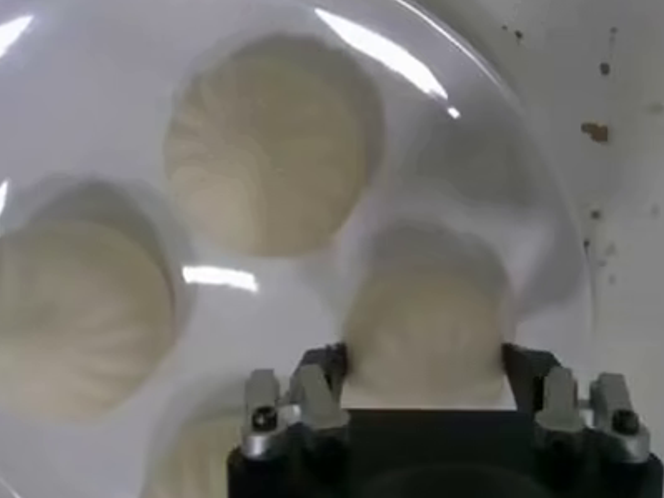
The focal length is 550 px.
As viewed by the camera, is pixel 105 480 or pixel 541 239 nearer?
pixel 541 239

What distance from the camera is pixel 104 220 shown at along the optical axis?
0.25 meters

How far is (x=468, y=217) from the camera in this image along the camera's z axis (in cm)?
24.6

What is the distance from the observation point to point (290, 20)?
23.1cm

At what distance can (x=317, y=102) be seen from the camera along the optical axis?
0.22 meters

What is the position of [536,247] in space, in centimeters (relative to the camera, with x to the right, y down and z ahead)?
(9.3, -0.1, 24.0)

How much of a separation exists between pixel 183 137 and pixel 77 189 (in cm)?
6.0

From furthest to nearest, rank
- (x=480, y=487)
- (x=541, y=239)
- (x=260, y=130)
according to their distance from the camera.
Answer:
(x=541, y=239) > (x=260, y=130) > (x=480, y=487)

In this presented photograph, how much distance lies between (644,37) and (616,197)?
3.07 inches

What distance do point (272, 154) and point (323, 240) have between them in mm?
41

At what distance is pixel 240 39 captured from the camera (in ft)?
0.77

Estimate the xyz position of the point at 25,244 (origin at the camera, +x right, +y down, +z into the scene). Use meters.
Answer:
(-0.118, -0.002, 0.229)

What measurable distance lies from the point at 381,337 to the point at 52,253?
0.439 ft

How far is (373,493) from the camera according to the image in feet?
0.43

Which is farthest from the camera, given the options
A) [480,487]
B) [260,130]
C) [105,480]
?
[105,480]

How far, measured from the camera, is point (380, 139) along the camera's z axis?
243 mm

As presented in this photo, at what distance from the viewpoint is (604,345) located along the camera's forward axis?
0.27 metres

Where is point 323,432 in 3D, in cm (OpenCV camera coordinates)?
(-0.2, 4.9, 15.1)

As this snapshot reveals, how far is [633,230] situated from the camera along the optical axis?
10.14 inches

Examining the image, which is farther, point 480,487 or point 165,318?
point 165,318

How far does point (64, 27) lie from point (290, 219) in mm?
117

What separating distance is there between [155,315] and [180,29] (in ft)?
0.39

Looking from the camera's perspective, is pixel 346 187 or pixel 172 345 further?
pixel 172 345
